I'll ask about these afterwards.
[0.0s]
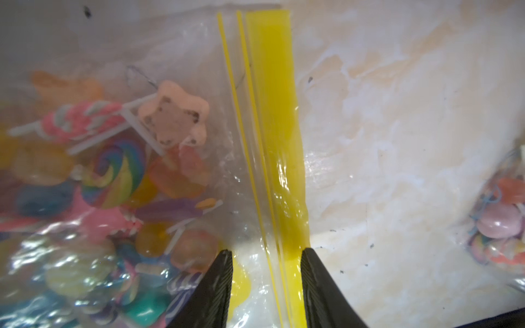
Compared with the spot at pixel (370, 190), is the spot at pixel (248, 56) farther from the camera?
No.
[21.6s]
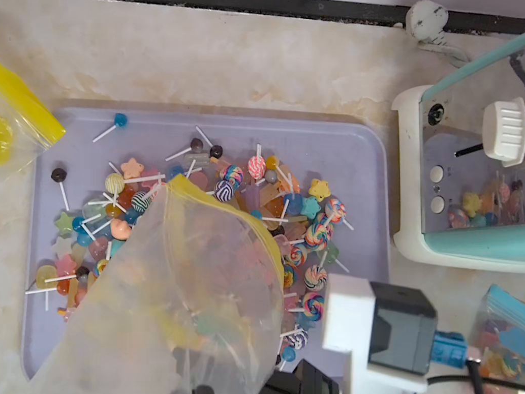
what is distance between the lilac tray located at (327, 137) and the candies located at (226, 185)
~5.1 inches
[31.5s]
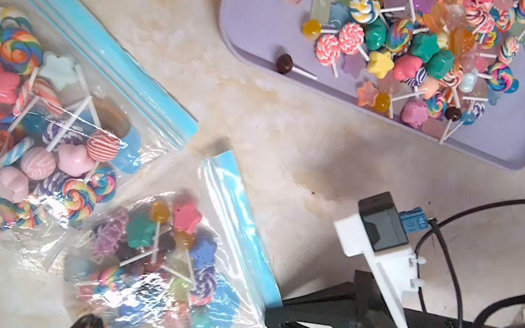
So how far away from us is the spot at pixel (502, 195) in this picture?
Around 15.5 inches.
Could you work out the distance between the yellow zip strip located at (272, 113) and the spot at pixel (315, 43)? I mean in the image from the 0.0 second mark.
Close to 1.2 inches.
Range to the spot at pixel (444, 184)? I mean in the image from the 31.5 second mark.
Roughly 14.2 inches from the viewpoint.
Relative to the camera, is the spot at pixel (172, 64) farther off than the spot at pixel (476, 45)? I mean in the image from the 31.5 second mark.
No.
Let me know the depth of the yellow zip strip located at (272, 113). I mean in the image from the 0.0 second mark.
That's 3.2 inches.
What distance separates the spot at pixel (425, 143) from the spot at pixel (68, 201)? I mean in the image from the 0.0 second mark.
About 6.7 inches, straight-line.
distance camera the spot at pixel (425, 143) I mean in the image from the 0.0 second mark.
About 3.9 inches.
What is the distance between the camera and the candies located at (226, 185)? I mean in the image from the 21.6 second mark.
Approximately 13.9 inches.
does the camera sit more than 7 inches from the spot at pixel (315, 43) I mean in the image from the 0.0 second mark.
No.
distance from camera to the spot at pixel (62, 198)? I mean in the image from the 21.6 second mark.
I'd estimate 12.4 inches.
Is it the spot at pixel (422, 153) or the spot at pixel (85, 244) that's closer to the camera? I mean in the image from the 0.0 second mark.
The spot at pixel (85, 244), it seems.
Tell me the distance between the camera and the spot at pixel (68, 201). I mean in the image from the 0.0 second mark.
2.9 inches.
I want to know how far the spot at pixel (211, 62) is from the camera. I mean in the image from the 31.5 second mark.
Depth: 9.8 inches.
